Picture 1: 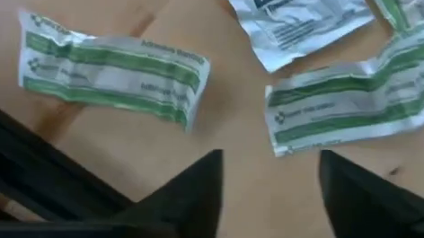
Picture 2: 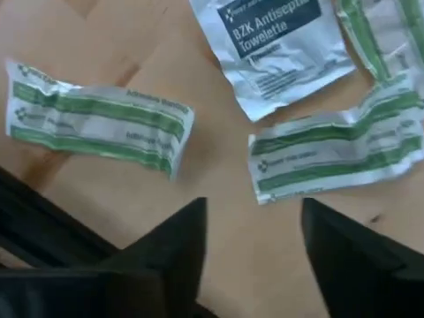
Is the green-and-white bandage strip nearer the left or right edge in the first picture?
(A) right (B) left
B

